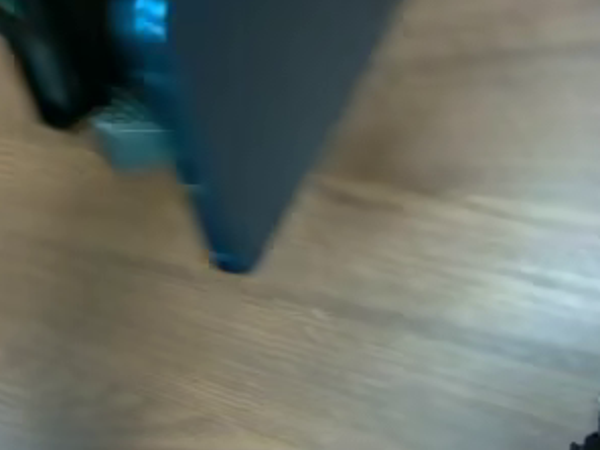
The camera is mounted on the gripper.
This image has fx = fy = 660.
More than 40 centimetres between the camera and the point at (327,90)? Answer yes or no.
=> no
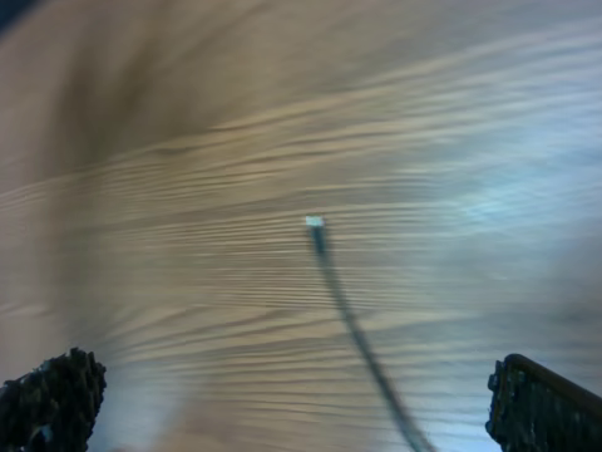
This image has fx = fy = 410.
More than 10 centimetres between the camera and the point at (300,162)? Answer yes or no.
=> yes
